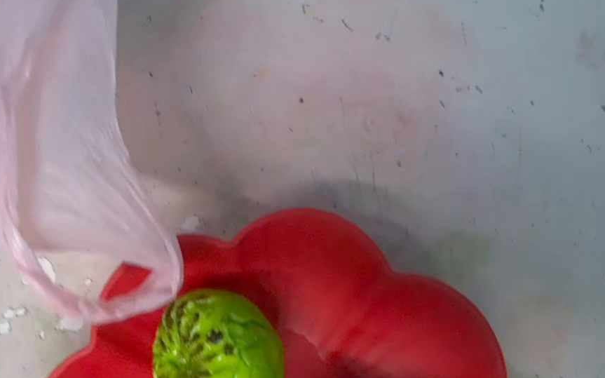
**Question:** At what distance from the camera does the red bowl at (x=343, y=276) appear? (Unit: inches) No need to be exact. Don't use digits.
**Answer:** Eleven inches

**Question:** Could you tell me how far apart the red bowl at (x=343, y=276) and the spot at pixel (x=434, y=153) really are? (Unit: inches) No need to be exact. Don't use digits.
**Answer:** Four inches

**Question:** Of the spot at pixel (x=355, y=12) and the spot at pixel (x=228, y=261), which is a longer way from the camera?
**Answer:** The spot at pixel (x=355, y=12)

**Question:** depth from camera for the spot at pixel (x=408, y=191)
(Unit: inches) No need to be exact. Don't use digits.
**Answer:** Thirteen inches

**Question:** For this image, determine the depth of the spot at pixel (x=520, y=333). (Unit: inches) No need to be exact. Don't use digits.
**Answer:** Twelve inches

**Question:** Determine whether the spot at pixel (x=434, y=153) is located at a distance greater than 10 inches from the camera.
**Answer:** Yes

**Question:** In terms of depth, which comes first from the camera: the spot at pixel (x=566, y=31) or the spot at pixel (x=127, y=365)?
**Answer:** The spot at pixel (x=127, y=365)

